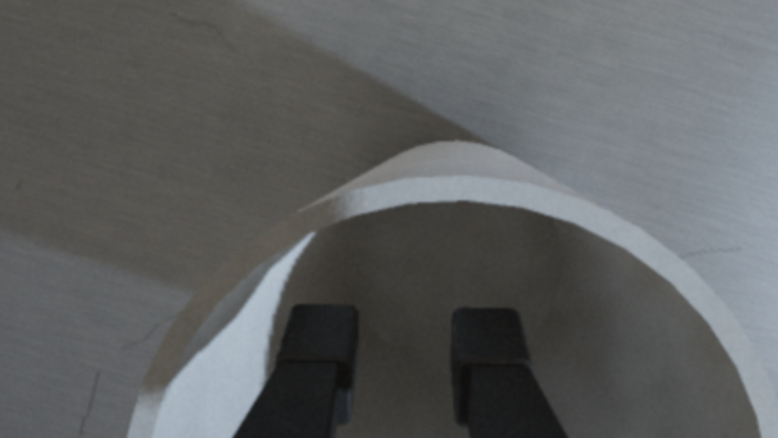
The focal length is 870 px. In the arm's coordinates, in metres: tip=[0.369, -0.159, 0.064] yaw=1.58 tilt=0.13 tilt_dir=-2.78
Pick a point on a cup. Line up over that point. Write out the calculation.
Cup: at (588, 325)
Going straight down, the gripper lands at: (425, 197)
Offset right in the picture ≈ 0.036 m
Offset up in the picture ≈ -0.021 m
Picture right, in the arm's axes = (cos(yaw), sin(yaw)) = (cos(1.58), sin(1.58)) = (-0.009, 1.000)
Picture up, in the arm's axes = (-sin(yaw), cos(yaw)) = (-1.000, -0.009)
Move = offset right * picture right + offset up * picture up = 0.036 * (-0.009, 1.000) + (-0.021) * (-1.000, -0.009) = (0.021, 0.036) m
New position = tip + move = (0.369, -0.159) + (0.021, 0.036) = (0.390, -0.123) m
Length of the move = sqrt(0.021^2 + 0.036^2) = 0.042 m
Lined up before the move (within 0.02 m)? 0.042 >= 0.02, so no
